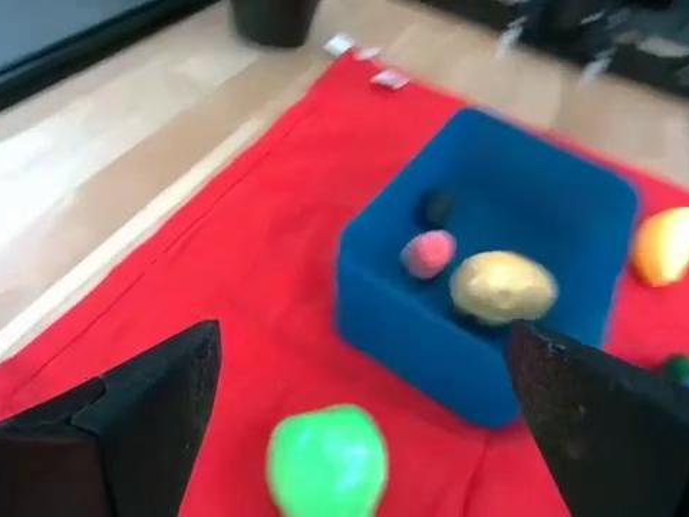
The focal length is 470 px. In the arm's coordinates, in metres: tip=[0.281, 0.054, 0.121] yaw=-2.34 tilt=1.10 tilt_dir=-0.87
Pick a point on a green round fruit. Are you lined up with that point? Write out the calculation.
Green round fruit: at (327, 458)
Going straight down, the gripper lands at: (287, 480)
Error right in the image ~ 0.014 m
Error up in the image ~ 0.006 m
Image right, in the arm's axes = (cos(yaw), sin(yaw)) = (cos(-2.34), sin(-2.34)) = (-0.696, -0.718)
Image up, in the arm's axes = (-sin(yaw), cos(yaw)) = (0.718, -0.696)
Move = error right * image right + error up * image up = 0.014 * (-0.696, -0.718) + 0.006 * (0.718, -0.696) = (-0.005, -0.014) m
Target = tip + move = (0.281, 0.054) + (-0.005, -0.014) = (0.276, 0.040) m
Distance to move = sqrt((-0.005)**2 + (-0.014)**2) = 0.015 m
Lined up (within 0.02 m)? 0.015 < 0.02, so yes
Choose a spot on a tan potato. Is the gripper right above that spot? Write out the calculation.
Tan potato: at (503, 285)
Going straight down, the gripper lands at: (287, 480)
Error right in the image ~ 0.118 m
Error up in the image ~ 0.111 m
Image right, in the arm's axes = (cos(yaw), sin(yaw)) = (cos(-2.34), sin(-2.34)) = (-0.696, -0.718)
Image up, in the arm's axes = (-sin(yaw), cos(yaw)) = (0.718, -0.696)
Move = error right * image right + error up * image up = 0.118 * (-0.696, -0.718) + 0.111 * (0.718, -0.696) = (-0.002, -0.162) m
Target = tip + move = (0.281, 0.054) + (-0.002, -0.162) = (0.279, -0.108) m
Distance to move = sqrt((-0.002)**2 + (-0.162)**2) = 0.162 m
Lined up (within 0.02 m)? 0.162 >= 0.02, so no
